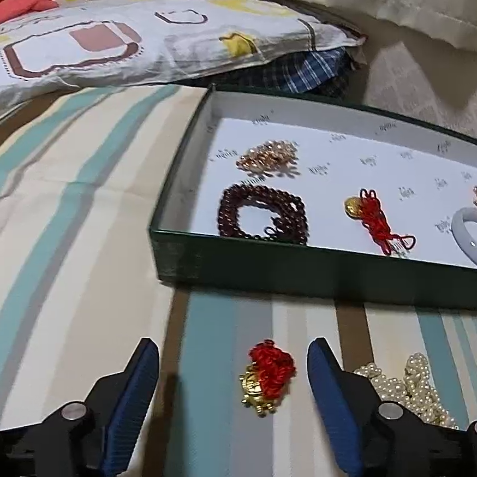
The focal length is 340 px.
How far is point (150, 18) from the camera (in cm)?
58.8
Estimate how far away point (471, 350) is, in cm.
15.1
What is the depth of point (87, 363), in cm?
13.5
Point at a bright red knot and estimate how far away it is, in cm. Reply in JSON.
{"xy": [275, 367], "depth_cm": 13.3}
